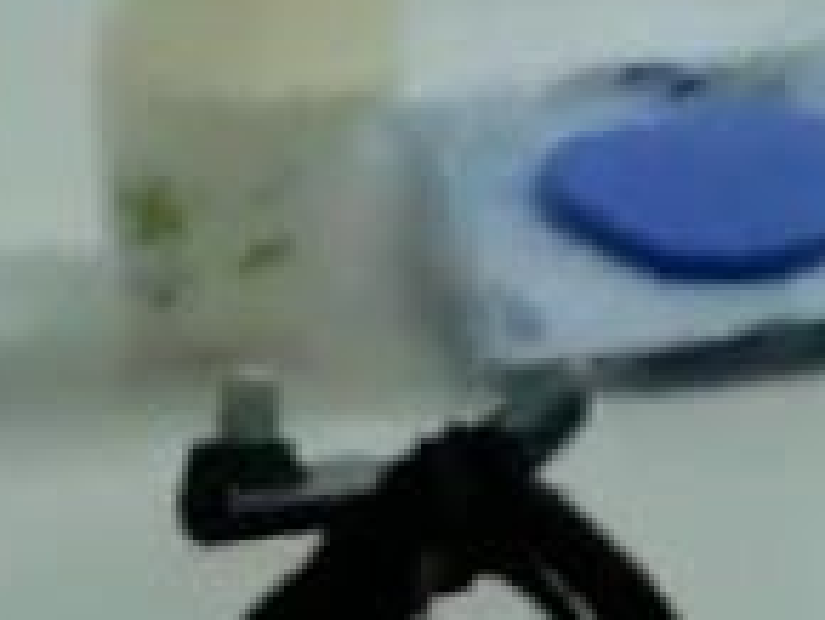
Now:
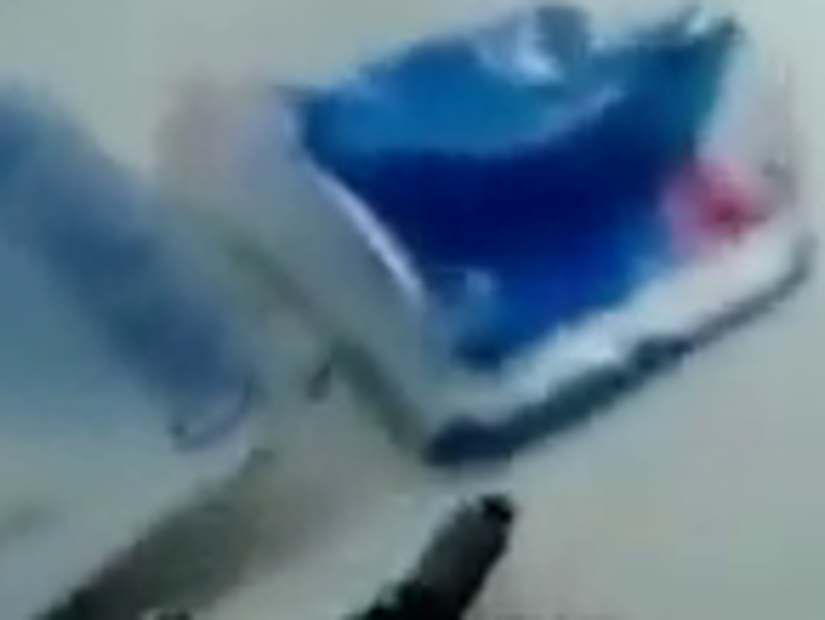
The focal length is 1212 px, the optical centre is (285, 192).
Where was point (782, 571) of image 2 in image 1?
out of view
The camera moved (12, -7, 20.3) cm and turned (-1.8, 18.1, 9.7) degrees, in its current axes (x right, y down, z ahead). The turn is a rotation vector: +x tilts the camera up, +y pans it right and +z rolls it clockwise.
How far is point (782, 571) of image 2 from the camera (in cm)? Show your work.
In image 1: out of view, so can't triangulate
Depth ≈ 20.4 cm
